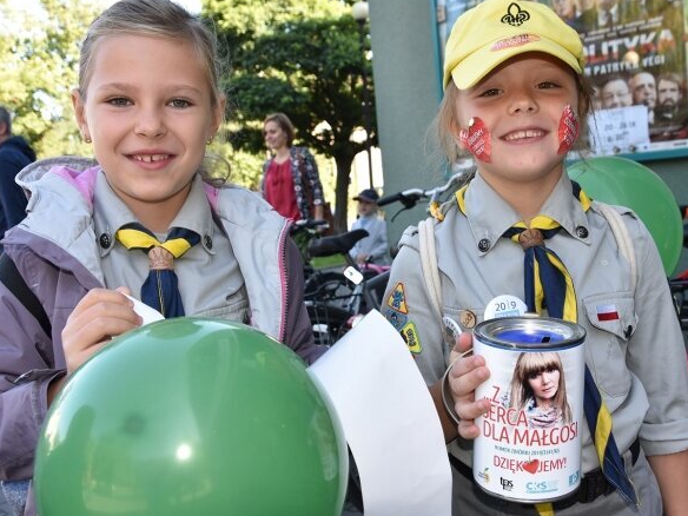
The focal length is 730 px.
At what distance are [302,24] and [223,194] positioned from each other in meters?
19.5

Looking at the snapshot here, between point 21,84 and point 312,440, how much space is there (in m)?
24.9

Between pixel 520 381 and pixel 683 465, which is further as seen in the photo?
pixel 683 465

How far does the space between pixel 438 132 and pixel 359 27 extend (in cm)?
1907

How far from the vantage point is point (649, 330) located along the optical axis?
163cm

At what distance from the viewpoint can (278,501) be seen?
35.8 inches

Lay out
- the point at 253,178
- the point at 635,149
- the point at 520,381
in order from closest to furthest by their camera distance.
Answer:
the point at 520,381, the point at 635,149, the point at 253,178

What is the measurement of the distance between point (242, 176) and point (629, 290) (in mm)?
24519

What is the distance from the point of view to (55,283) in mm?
1428

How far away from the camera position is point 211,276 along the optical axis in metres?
1.60

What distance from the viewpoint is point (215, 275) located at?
1.61 metres

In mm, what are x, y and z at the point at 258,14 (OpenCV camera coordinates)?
(-2377, -6791, 20583)

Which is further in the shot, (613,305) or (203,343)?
(613,305)

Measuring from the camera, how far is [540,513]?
1497mm

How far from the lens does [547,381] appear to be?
1.16 metres

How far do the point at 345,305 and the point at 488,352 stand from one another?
171 inches

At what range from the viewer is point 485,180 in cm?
171

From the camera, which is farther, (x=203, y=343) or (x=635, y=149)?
(x=635, y=149)

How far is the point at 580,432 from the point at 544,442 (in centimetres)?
8

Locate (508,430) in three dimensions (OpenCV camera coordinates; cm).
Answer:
(27, 29, 121)

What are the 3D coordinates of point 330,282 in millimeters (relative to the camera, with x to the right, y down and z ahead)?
(-107, 194, 5919)

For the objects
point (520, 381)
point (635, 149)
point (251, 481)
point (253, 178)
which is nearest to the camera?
point (251, 481)

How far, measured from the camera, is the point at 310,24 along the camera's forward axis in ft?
66.2
